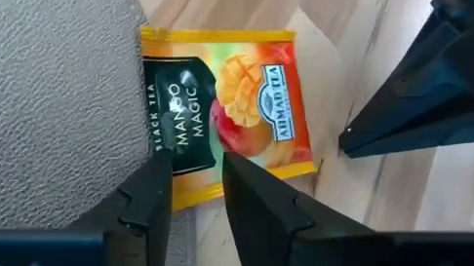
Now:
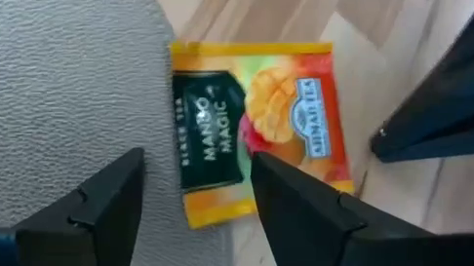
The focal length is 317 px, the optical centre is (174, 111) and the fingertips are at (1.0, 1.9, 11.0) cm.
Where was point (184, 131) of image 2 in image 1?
[157, 116]
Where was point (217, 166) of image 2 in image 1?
[190, 152]
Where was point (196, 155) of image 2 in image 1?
[169, 140]
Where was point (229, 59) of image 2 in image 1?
[199, 46]
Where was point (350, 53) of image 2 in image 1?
[310, 47]
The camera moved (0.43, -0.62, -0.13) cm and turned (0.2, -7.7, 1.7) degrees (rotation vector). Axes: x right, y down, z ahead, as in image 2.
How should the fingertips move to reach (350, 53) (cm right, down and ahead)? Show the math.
Match in image 1: (310, 47)
Lens distortion: small
With the camera's turn undone = (310, 47) rotated by (-0.2, 7.7, -1.7) degrees = (362, 39)
Parallax in y = 39 - 53 = -14 px
Pixels from centre = 39 - 111 = -72 px
Depth = (focal length × move down - pixels from centre × move ahead) / parallax = (317 × (-0.62) - (-72) × (-0.13)) / (-14) = (-196.54 - 9.36) / (-14) = -205.9 / (-14) = 14.7 cm
Right of the camera = (x - centre x) × depth / focal length = (350 - 174) × 14.7 / 317 = 8.2 cm
Down from the camera = (y - centre y) × depth / focal length = (53 - 111) × 14.7 / 317 = -2.7 cm
From the fingertips = (right, down, depth) - fingertips = (8.2, -2.7, 14.7) - (1.0, 1.9, 11.0) = (7.2, -4.6, 3.7) cm
If I closed now, would that point be between the fingertips? no
